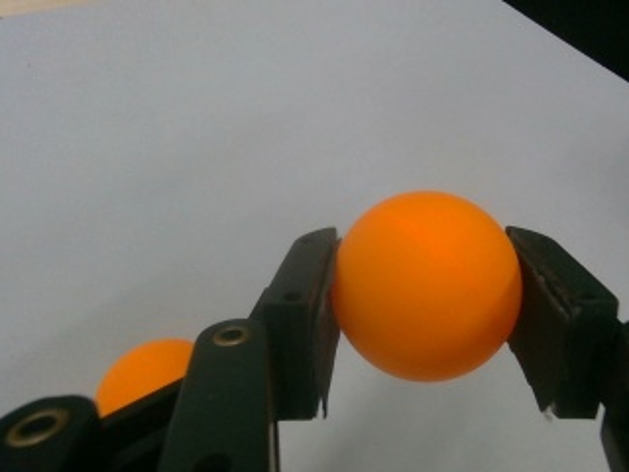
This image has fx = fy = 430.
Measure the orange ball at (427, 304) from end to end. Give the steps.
Real size ≈ 3.4 cm
Opposite edges: (427, 191), (427, 380)
Apparent size = 380 - 191 = 189 px
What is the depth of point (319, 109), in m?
0.276
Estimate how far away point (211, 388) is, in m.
0.057
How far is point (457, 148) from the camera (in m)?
0.290
